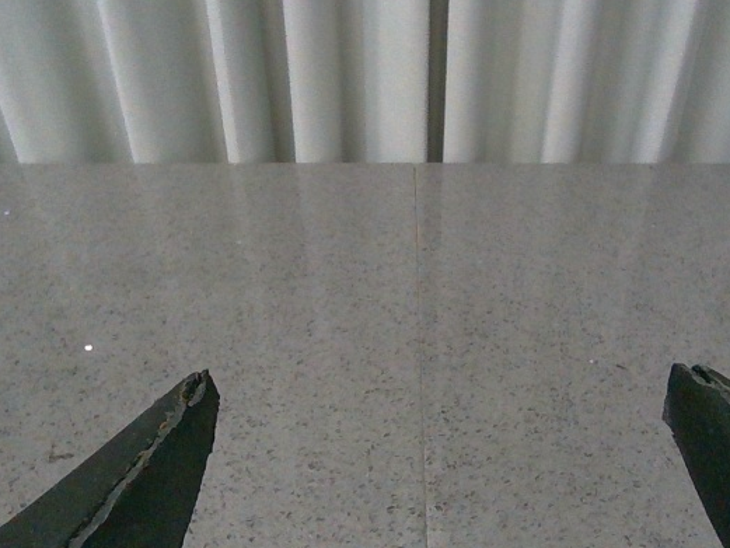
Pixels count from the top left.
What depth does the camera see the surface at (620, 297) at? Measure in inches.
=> 16.2
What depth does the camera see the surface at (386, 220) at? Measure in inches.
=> 20.7
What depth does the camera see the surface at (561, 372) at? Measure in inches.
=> 13.5
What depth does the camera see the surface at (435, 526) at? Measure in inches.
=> 10.1
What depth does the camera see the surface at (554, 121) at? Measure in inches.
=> 25.6
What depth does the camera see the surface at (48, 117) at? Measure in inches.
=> 26.3
